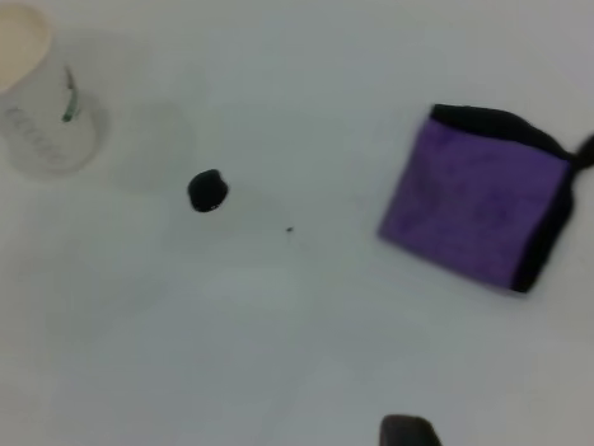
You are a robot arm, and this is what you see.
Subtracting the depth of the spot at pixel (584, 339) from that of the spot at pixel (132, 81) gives 163 millimetres.
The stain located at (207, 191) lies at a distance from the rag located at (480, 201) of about 201 millimetres.
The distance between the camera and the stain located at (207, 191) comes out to 594 millimetres.
